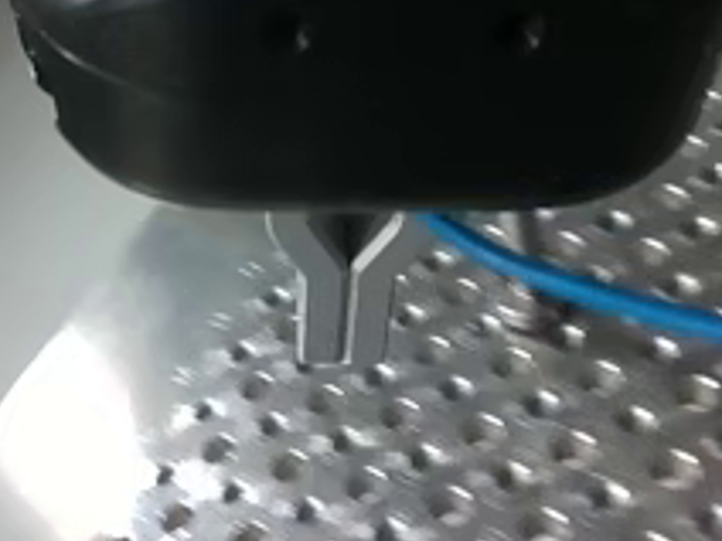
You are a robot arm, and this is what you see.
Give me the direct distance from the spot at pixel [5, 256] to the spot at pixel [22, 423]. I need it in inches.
Approx. 53.3 inches.
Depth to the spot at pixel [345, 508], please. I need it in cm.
Approx. 22.7 centimetres.
